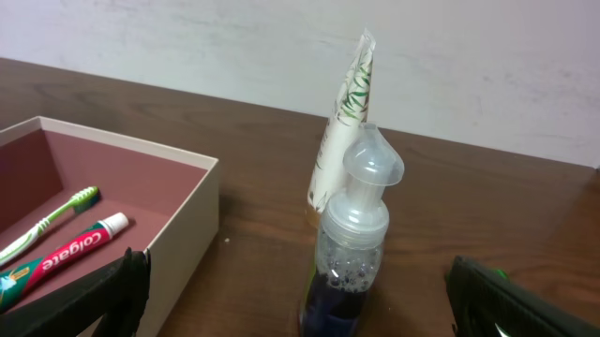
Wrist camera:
Panning which way, right or left, would carry the toothbrush at (86, 197) out of view before it ever reaches the centre? Right
Would you agree or disagree that, from the camera's view, the toothbrush at (86, 197) is not on the gripper's left? Disagree
To approach the red Colgate toothpaste tube at (20, 279) from its side facing away from the gripper, should you come in from the left or right, in the camera's view? Left
Which sideways error, left or right from the camera's view, does the red Colgate toothpaste tube at (20, 279) have when the gripper is the reference? Left
